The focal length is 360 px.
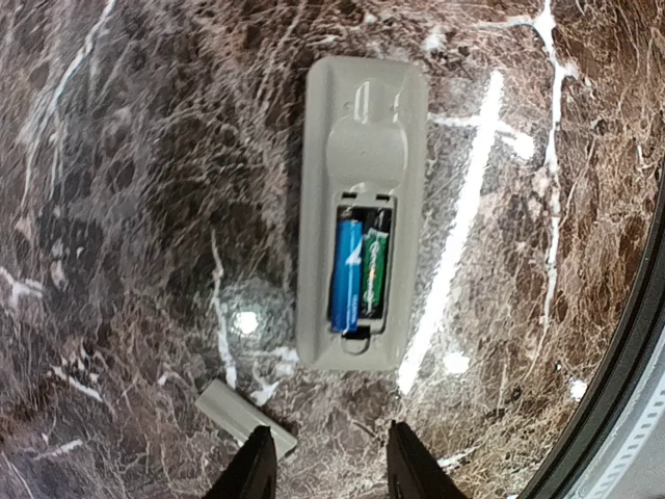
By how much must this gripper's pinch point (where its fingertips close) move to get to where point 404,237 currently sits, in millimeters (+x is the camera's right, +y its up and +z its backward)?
(29, 59, -43)

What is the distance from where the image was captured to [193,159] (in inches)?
5.84

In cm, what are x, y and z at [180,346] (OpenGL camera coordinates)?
(-7.3, -4.9, -16.7)

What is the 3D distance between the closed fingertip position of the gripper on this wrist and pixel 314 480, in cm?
12.8

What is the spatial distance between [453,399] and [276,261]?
4.76 inches

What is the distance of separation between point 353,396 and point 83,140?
0.623 ft

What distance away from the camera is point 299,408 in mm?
175

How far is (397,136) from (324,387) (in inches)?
4.85

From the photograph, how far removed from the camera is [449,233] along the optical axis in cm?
15.6

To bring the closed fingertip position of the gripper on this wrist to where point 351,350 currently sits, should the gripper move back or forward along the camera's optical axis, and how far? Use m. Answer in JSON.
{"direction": "forward", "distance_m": 0.052}

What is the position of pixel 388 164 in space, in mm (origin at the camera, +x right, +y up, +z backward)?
(24, 32, -129)

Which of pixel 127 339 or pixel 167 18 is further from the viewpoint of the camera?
pixel 127 339

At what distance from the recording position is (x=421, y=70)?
14.1cm

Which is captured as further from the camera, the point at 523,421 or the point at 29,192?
the point at 523,421

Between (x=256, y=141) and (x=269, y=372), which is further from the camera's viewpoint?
(x=269, y=372)

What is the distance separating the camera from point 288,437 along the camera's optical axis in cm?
17.1

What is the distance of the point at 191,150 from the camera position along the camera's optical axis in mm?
147

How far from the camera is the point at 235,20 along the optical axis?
135 mm

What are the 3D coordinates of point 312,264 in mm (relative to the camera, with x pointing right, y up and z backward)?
(-4, -5, -140)

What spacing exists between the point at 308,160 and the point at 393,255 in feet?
0.159

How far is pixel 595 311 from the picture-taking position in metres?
0.166

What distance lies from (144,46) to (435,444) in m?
0.264

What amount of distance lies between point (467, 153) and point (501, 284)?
0.066 metres

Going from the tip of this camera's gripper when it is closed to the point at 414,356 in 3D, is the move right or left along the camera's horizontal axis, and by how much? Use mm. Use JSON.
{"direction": "right", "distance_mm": 43}

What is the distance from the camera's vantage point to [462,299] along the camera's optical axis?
16.3 centimetres
